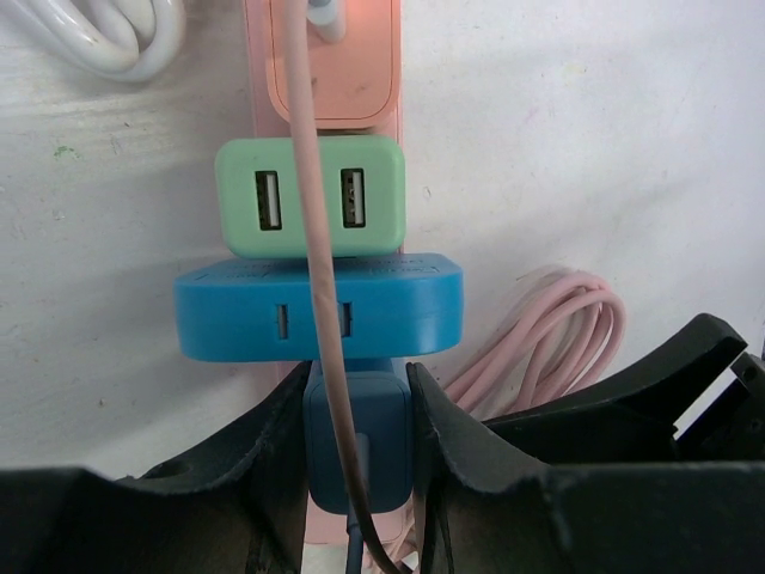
Out of the light blue adapter seen at (239, 313) and the pink plug seen at (335, 60), the TCP is closer to the light blue adapter.
Compared with the fingertips, the dark blue plug seen at (373, 460) sits off to the side by 4 mm to the right.
The arm's lateral step to align the jaws with the green USB charger seen at (248, 220) is 24 mm to the left.
